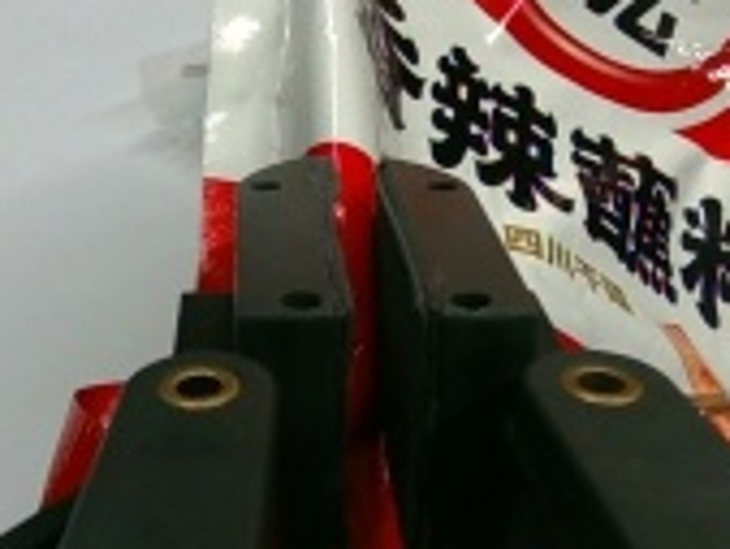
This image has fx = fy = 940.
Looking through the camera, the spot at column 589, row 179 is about sixteen centimetres away.
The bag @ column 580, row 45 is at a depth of seventeen centimetres.
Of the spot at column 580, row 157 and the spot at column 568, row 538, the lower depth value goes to the spot at column 568, row 538.
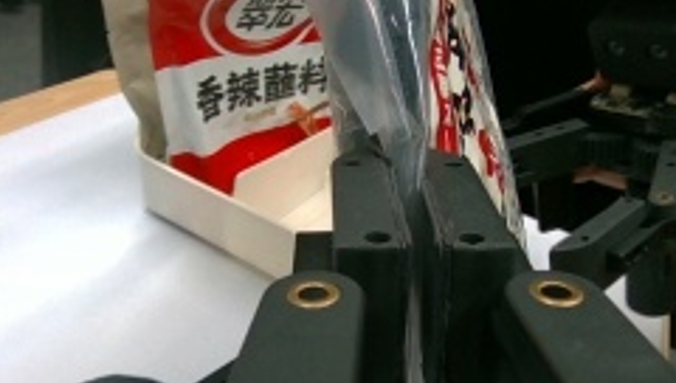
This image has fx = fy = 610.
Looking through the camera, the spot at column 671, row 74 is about twenty-four centimetres away.
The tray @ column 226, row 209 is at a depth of thirty-eight centimetres.
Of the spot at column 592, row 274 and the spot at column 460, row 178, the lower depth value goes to the spot at column 460, row 178.
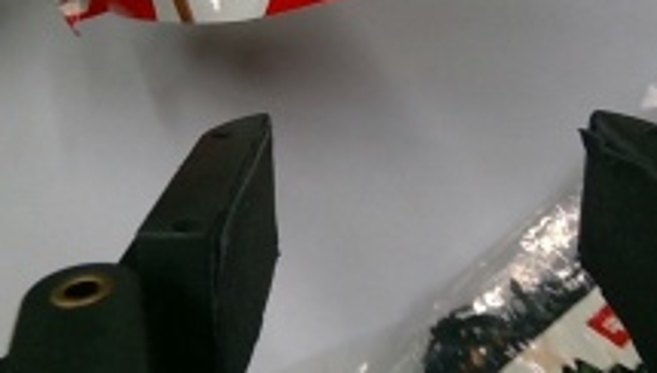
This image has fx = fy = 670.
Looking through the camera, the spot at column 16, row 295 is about twenty-seven centimetres away.
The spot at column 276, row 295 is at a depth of twenty-five centimetres.
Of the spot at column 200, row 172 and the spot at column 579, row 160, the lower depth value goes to the spot at column 200, row 172.
